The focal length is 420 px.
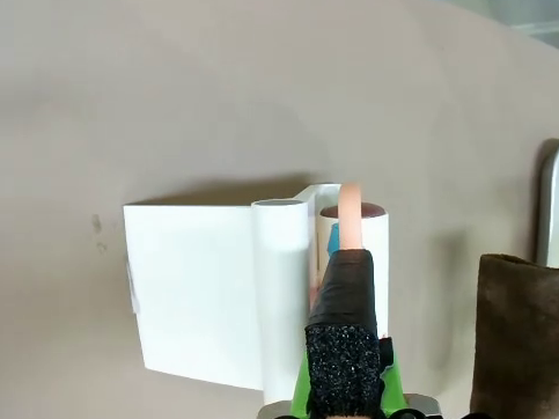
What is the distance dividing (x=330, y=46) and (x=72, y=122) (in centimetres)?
17.8

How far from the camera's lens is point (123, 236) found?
0.235 m

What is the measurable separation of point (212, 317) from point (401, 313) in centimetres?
19.2

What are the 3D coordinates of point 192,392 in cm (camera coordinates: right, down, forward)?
(-6.1, 12.4, 26.6)

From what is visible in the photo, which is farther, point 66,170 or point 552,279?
point 552,279

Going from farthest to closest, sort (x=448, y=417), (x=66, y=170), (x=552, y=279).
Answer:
(x=448, y=417) > (x=552, y=279) > (x=66, y=170)

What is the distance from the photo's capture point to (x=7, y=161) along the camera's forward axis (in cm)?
19.9

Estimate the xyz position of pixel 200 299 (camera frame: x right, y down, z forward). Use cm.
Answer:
(-4.3, 4.8, 22.0)

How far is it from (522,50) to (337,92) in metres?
0.267

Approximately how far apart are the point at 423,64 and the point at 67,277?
0.308 metres

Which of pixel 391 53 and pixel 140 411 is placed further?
pixel 391 53

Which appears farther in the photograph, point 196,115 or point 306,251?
point 196,115

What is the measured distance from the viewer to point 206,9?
24.0 cm

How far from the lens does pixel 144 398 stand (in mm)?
250

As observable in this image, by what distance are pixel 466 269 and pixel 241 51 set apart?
0.290m

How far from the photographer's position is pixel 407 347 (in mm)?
356

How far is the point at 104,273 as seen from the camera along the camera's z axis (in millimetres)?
232

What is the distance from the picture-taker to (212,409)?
273mm

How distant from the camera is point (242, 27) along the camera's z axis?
252 millimetres

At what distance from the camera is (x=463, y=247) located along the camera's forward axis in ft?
1.227

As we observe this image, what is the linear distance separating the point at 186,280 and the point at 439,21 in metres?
0.298

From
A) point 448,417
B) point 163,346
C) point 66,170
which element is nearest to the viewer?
point 66,170

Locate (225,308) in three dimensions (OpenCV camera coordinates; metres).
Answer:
(-0.029, 0.051, 0.214)
